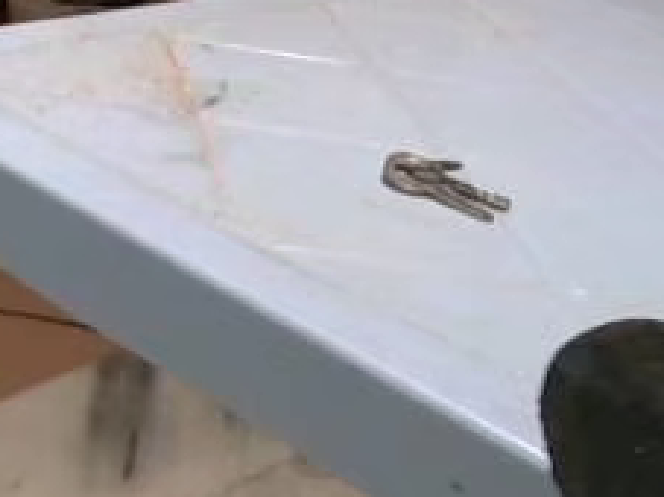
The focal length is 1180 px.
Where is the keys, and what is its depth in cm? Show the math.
Pixel: (443, 182)
Opposite edges: (384, 162), (511, 206)
Size in pixels = sqrt((511 - 384)^2 + (206 - 162)^2) = 134 px
Real size: about 5.2 cm
Distance = focal length * real size / size in pixels = 1180 * 5.2 / 134 = 45.8 cm
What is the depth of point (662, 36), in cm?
76.1
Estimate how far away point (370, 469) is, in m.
0.340
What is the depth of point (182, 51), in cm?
55.4
